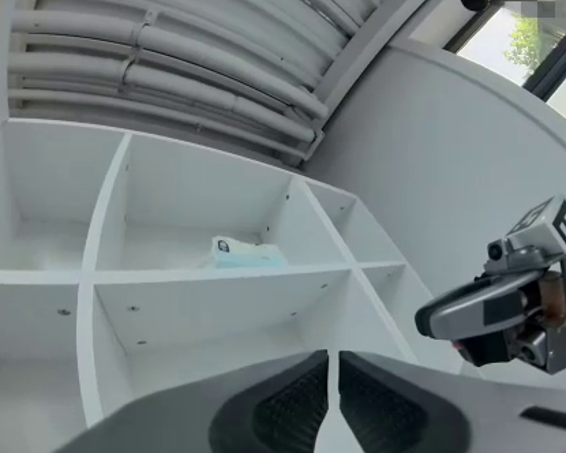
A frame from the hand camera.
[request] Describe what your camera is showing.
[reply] Looking up past two dark gripper fingers, I see a mostly empty white shelving unit with a small pale blue and white pack in one compartment, white pipes along the ceiling, and another robotic gripper or arm at the right.
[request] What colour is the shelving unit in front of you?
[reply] The shelving unit is white.
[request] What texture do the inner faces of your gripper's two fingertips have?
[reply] They have a fine, bumpy textured surface.
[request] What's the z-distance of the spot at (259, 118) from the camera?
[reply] 1016 millimeters
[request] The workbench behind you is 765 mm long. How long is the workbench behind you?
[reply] The workbench is 765 mm long.
